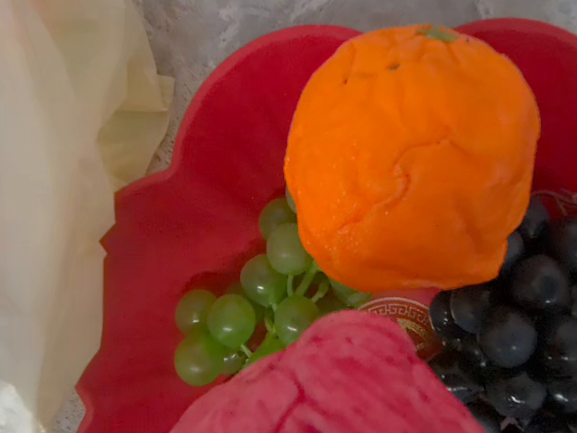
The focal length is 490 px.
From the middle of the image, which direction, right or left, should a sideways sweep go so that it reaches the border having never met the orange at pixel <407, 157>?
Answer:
Left
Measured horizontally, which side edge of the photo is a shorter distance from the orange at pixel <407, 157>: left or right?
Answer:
Right
